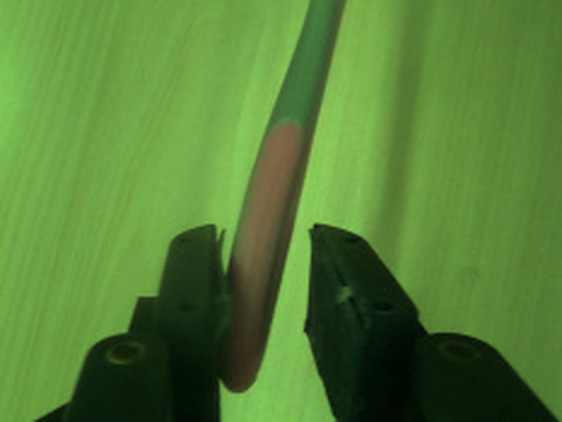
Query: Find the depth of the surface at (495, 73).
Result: about 17 centimeters
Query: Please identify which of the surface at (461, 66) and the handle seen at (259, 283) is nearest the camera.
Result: the handle seen at (259, 283)
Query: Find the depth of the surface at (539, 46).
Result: about 17 centimeters
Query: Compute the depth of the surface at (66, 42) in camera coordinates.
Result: about 21 centimeters
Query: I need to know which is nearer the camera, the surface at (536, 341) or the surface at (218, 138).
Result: the surface at (536, 341)
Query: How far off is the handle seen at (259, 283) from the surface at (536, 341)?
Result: about 11 centimeters
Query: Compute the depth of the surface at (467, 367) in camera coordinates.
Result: about 7 centimeters
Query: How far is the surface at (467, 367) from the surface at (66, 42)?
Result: about 20 centimeters
